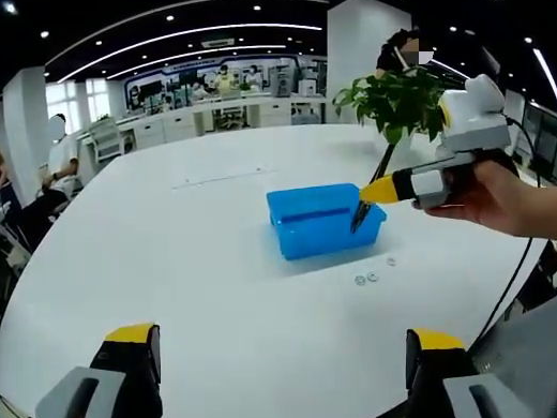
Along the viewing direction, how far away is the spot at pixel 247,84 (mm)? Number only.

4256

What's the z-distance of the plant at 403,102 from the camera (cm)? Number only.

52.6

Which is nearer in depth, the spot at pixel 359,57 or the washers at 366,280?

washers at 366,280

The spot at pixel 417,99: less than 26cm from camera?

No

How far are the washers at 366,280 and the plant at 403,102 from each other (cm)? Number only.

53.0

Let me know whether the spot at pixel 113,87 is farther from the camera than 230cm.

Yes

